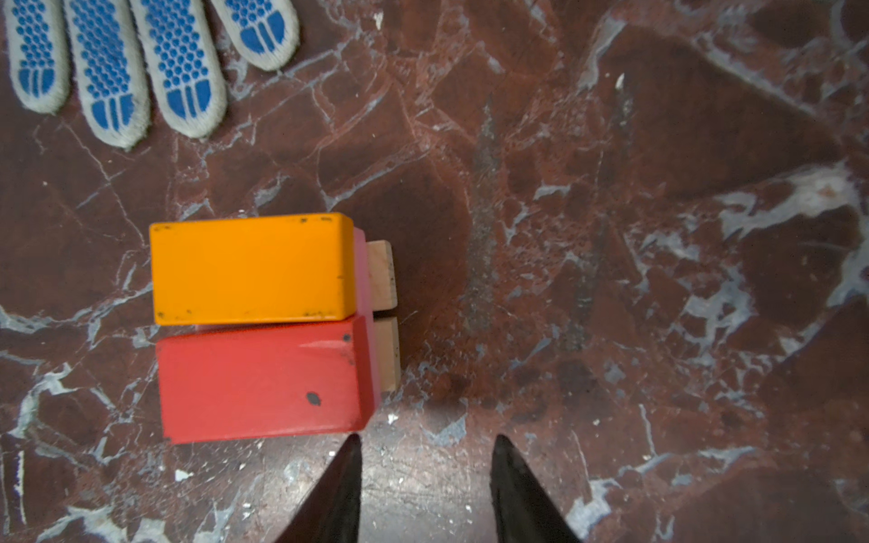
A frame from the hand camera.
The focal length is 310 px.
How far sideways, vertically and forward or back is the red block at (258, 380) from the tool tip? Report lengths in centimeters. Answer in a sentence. For the tool tip to get to the red block at (258, 380), move it 4.6 cm to the left, 2.2 cm up and 0.5 cm forward.
